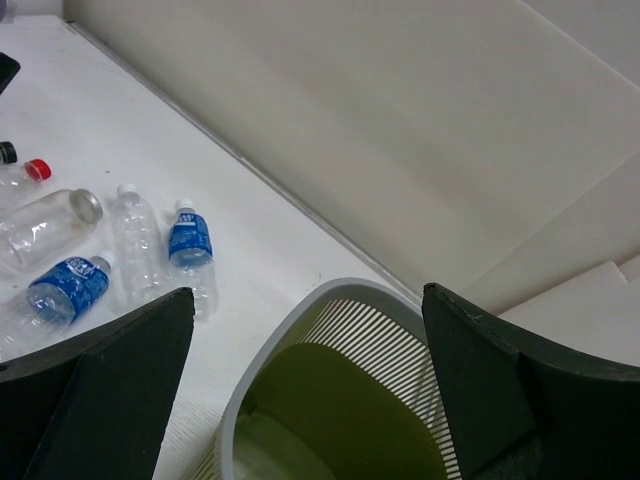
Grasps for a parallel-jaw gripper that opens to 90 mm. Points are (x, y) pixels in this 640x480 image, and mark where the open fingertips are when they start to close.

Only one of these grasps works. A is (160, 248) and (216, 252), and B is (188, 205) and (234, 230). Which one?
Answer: A

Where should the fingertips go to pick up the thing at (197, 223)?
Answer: [[159, 239], [210, 234]]

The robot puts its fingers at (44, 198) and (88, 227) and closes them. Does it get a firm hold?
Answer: No

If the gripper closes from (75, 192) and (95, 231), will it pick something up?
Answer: Yes

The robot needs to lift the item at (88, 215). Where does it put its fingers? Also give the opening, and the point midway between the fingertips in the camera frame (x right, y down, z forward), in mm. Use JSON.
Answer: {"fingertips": [[56, 212], [112, 209]], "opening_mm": 74, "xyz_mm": [-356, -48, 590]}

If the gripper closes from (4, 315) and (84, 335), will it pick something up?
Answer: No

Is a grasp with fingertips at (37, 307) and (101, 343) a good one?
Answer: No

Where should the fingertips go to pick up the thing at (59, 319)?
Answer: [[41, 273], [100, 308]]

